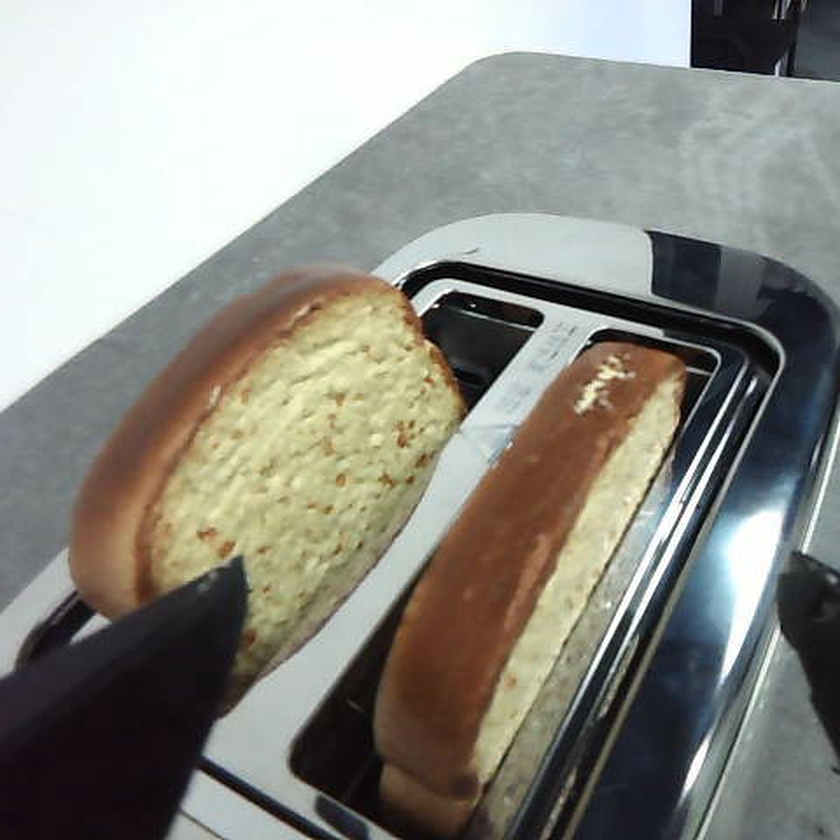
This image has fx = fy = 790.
tool-frame up/down offset to the bread at pixel 510,578 (centimeters; use signs: + is up) = +0.3
the bread at pixel 510,578 lateral offset (centimeters; use signs: + is right) = -0.1
the bread at pixel 510,578 depth (centimeters) = 12.7
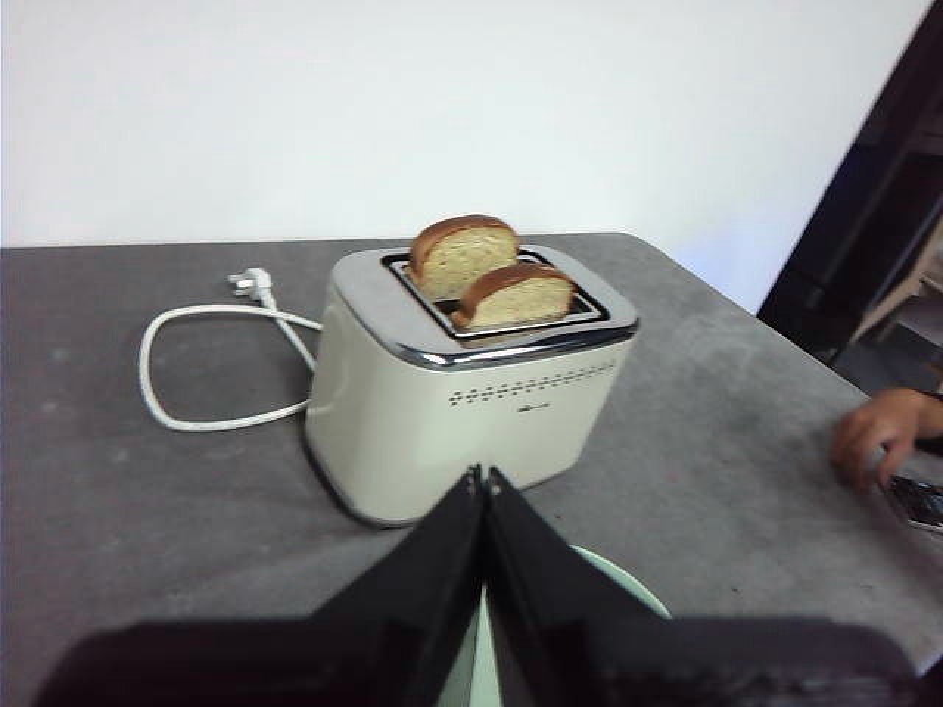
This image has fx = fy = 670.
the bread at pixel 460,249 lateral offset (centimeters; use signs: + is right) = -1.7
the cream toaster depth (centimeters) = 45.3
